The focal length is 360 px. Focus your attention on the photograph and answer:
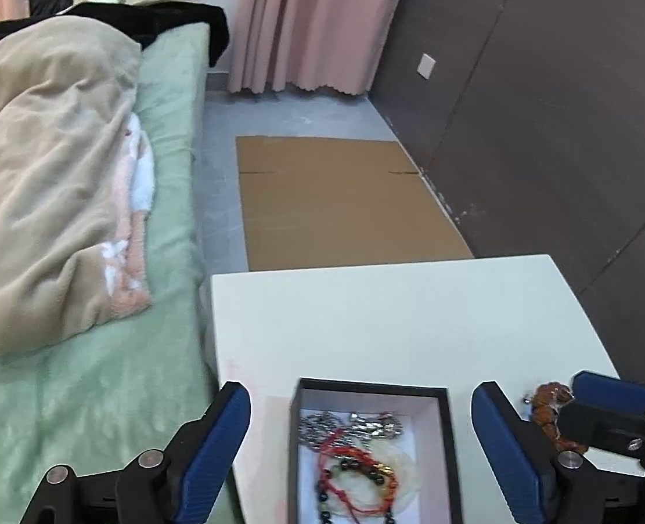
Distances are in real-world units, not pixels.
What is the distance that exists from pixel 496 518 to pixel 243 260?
816 mm

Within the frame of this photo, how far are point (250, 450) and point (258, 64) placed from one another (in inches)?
60.05

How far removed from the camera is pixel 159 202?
388mm

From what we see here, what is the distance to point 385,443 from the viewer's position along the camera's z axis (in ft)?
0.802

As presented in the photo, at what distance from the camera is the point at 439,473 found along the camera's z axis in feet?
0.663

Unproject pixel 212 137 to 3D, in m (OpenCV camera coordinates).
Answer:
(-0.430, -0.482, 1.275)

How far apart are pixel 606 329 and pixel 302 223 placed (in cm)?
86.2

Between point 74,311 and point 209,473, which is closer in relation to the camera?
point 209,473

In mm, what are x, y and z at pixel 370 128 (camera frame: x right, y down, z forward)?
(203, -606, 1528)

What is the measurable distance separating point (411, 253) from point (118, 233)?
0.860 m

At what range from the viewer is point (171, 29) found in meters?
0.851

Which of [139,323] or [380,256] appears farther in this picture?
[380,256]

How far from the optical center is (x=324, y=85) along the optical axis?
159.6cm

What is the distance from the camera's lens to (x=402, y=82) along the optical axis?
1.412 meters

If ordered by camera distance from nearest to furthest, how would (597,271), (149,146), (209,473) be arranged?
(209,473), (149,146), (597,271)

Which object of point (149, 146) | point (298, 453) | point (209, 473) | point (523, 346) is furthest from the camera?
point (149, 146)

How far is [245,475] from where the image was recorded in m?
0.216

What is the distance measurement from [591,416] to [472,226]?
41.71 inches

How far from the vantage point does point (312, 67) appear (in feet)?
4.828

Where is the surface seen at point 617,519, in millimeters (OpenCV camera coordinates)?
(67, 59, 44)

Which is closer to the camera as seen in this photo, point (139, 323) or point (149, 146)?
point (139, 323)

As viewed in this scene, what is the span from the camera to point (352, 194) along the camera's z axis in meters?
1.174

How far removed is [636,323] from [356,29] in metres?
1.516
